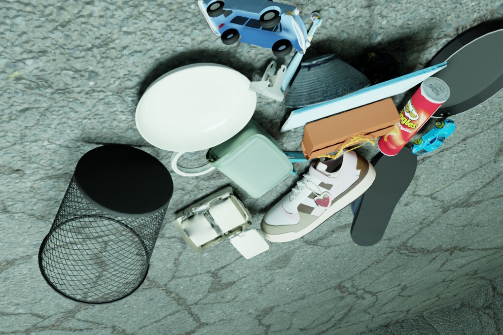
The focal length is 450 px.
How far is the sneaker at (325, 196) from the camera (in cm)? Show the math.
Opposite edges: (262, 233), (366, 159)
Real size across the view ≈ 27.7 cm
Size in the image = sqrt((366 - 262)^2 + (233 - 159)^2) = 128 px
Distance from the camera = focal length * real size / size in the image = 450 * 27.7 / 128 = 97.4 cm
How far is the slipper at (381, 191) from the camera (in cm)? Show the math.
Opposite edges: (405, 147), (356, 244)
Real size across the view ≈ 26.1 cm
Size in the image = sqrt((405 - 356)^2 + (244 - 147)^2) = 109 px
Distance from the camera = focal length * real size / size in the image = 450 * 26.1 / 109 = 107.8 cm
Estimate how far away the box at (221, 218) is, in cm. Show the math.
Opposite edges: (210, 194), (248, 258)
Real size across the view ≈ 15.9 cm
Size in the image = sqrt((248 - 210)^2 + (258 - 194)^2) = 74 px
Distance from the camera = focal length * real size / size in the image = 450 * 15.9 / 74 = 96.7 cm
